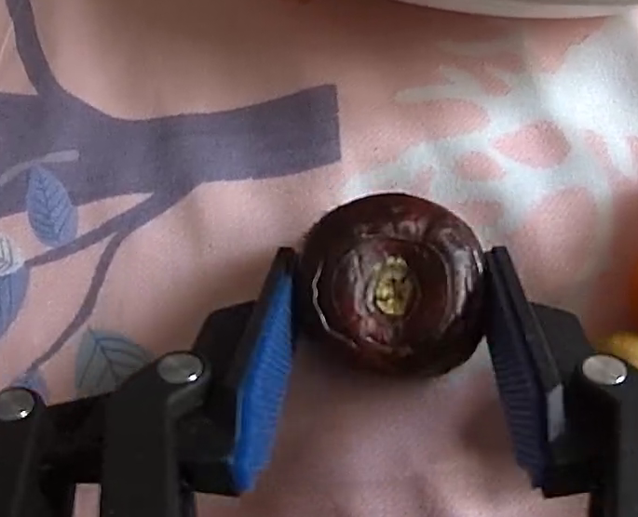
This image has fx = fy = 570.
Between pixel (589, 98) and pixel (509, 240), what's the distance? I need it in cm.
4.9
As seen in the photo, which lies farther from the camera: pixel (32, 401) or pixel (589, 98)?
pixel (589, 98)
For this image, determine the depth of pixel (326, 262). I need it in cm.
11.4
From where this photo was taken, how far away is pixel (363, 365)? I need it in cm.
11.2
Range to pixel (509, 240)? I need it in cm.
13.1
